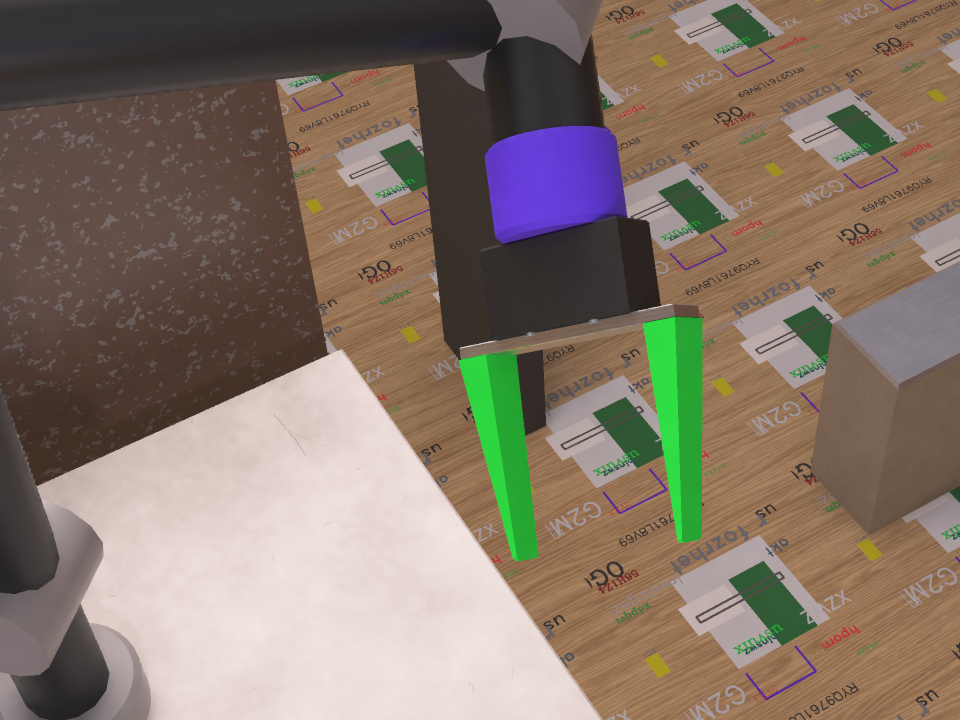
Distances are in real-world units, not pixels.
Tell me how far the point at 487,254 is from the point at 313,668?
0.372 m

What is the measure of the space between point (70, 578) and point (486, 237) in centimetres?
119.4

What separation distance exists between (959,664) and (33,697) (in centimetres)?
134.8

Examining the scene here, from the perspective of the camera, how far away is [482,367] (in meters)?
0.763

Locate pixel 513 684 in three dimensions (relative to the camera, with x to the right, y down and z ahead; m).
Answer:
(0.020, 0.197, 1.008)

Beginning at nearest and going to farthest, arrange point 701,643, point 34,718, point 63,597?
point 63,597 → point 34,718 → point 701,643

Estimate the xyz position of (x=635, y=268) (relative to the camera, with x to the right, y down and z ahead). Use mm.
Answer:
(68, -40, 725)

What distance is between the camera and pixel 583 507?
2185 millimetres

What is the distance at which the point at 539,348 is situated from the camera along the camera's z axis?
0.764 m

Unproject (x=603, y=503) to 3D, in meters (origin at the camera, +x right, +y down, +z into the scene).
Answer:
(0.162, 0.189, 2.187)

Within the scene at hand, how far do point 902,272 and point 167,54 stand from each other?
1.911 metres

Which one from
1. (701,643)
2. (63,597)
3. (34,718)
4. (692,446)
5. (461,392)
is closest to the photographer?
(692,446)

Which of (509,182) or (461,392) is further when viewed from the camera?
(461,392)

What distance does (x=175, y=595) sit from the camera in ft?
3.495

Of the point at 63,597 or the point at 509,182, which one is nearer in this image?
the point at 509,182

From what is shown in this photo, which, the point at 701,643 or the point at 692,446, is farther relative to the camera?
the point at 701,643

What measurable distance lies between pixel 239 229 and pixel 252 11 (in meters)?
0.493

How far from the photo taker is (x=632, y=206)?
8.382 ft

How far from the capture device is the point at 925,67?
2732 millimetres

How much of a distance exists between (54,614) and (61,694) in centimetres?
8.7

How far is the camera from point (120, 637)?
100.7 cm

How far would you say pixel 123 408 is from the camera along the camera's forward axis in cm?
122.3

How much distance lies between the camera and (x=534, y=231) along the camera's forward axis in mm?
734
